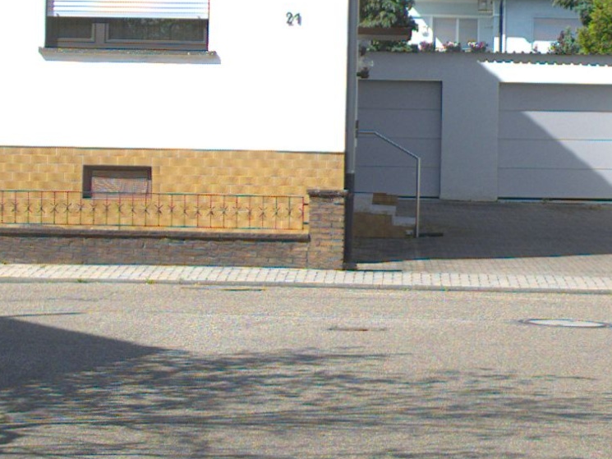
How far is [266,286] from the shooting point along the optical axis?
2675 cm

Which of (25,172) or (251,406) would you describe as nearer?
(251,406)

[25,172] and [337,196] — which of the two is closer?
[337,196]

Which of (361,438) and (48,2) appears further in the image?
(48,2)

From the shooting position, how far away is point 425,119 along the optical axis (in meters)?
51.1

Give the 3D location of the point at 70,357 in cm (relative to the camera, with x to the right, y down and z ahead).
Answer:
(-158, 85, 1894)

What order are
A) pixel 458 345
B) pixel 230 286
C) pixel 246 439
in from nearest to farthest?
pixel 246 439
pixel 458 345
pixel 230 286

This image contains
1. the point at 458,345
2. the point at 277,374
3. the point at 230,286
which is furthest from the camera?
the point at 230,286

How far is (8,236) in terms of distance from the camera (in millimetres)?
30042

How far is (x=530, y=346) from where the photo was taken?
800 inches

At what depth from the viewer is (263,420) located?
1519 cm

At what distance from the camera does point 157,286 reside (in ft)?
86.3

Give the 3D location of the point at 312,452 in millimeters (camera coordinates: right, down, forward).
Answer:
(33, 1086, 13773)

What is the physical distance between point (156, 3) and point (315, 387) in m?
15.4

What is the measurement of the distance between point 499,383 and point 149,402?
2468 mm

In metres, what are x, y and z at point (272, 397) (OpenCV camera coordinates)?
(-0.20, 0.98, 16.53)

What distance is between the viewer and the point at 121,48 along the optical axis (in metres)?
31.9

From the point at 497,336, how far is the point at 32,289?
230 inches

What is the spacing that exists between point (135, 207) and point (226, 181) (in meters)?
1.07

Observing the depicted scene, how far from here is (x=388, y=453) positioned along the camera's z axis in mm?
13740

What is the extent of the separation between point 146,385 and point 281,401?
4.39ft

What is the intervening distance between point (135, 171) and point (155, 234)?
220 cm

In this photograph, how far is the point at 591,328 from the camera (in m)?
22.3
